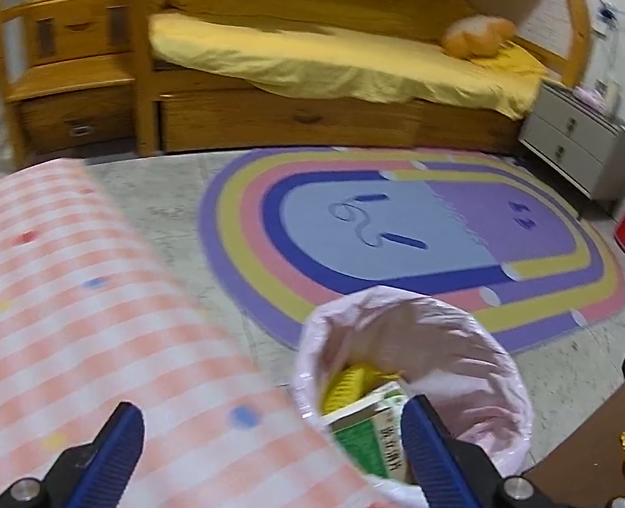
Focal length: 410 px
In this picture, how far from the camera is the spot at (228,124)? Reply in plain English.
Answer: 1.24 m from the camera.
Estimate depth: the spot at (356,168). Reply in plain English.
Answer: That's 1.33 m.
Is the spot at (30,453) less than 0.3 m away from where the picture was taken?
Answer: Yes
What's the as-the-crow-flies distance from the spot at (497,446) to the spot at (30,453)? Reply in plain English.
Answer: Estimated: 0.43 m.
0.7 m — is the spot at (497,446) closer than that to the camera?
Answer: Yes
Checking: how far is the spot at (488,238) from my camera right now? Reply in plain English.
Answer: 1.15 m from the camera.
